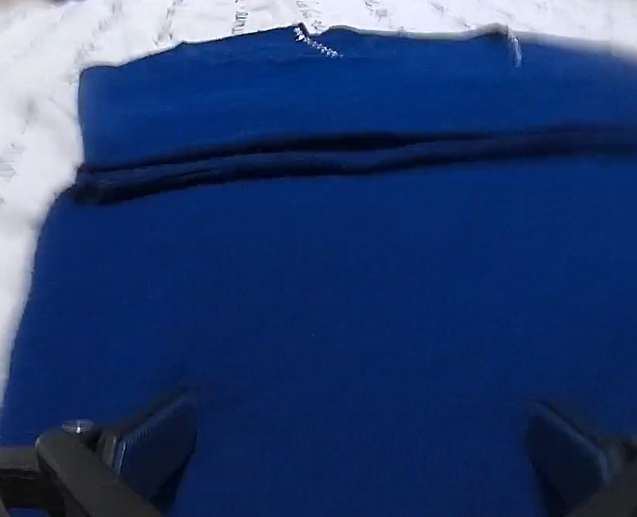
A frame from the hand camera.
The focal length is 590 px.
distance from camera to the blue garment near (412, 289)?
Answer: Somewhere near 19.8 centimeters.
What distance is pixel (379, 34) from the camera at?
Answer: I'd say 44.3 centimeters.
How far does the blue garment near (412, 289) sit from pixel (326, 309)?
Answer: The distance is about 3.1 centimeters.
Estimate how far from the lens pixel (326, 309) is.
Answer: The camera is 19.2 centimeters from pixel (326, 309).
camera to pixel (30, 79) distance pls
Answer: It's about 40.2 centimeters away.
Now find how far pixel (270, 474) is from pixel (106, 278).
Answer: About 10.3 centimeters, straight-line.
